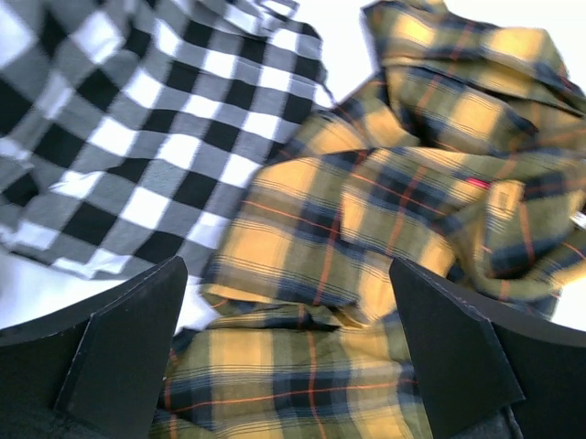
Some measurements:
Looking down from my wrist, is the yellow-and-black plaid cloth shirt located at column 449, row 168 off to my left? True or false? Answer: false
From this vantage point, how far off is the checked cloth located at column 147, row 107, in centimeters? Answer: 44.2 centimetres
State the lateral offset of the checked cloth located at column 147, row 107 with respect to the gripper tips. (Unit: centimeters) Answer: 18.3 centimetres left
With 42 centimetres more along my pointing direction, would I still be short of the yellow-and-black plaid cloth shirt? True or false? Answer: false
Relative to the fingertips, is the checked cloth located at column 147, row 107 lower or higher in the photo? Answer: higher
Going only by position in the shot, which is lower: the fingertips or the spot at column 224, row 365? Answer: the spot at column 224, row 365
